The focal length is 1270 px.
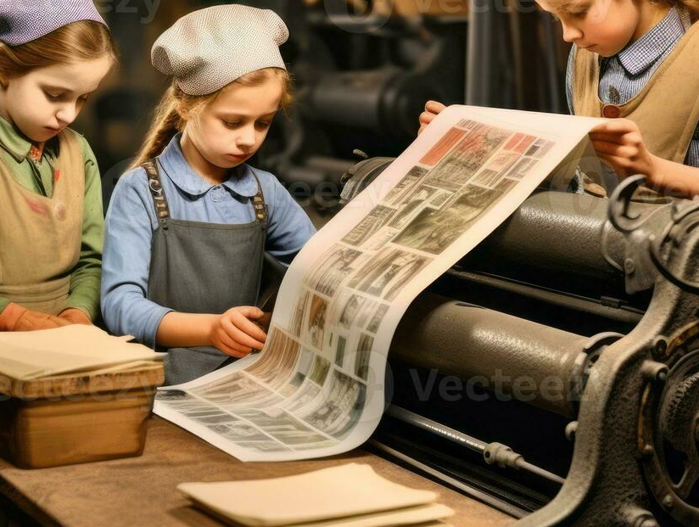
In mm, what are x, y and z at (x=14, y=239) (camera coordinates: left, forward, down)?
(541, 2053, -38)

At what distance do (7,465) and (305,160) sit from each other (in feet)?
10.3

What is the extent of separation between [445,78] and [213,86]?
2.41 m

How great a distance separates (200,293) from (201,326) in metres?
0.16

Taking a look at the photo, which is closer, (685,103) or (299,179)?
(685,103)

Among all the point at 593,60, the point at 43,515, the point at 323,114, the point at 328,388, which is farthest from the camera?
the point at 323,114

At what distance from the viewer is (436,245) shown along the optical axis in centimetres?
175

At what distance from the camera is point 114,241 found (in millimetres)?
2024

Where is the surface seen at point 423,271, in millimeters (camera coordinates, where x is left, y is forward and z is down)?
(-99, 1702, 10)

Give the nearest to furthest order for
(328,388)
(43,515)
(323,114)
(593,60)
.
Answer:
1. (43,515)
2. (328,388)
3. (593,60)
4. (323,114)

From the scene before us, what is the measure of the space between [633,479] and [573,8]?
909 mm

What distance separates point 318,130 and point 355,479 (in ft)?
10.8

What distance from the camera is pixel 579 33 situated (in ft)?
6.94

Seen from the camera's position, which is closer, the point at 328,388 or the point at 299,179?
the point at 328,388

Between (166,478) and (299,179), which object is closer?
(166,478)

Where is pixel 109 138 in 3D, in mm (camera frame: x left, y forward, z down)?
(899, 4749, -468)

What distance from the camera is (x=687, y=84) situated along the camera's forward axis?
2077 mm

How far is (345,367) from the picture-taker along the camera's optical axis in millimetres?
1785

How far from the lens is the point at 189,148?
6.91 feet

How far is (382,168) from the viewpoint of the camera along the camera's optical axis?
6.88 feet

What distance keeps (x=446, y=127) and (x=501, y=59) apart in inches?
73.1

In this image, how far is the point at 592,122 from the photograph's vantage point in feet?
5.74

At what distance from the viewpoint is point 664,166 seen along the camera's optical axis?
73.5 inches
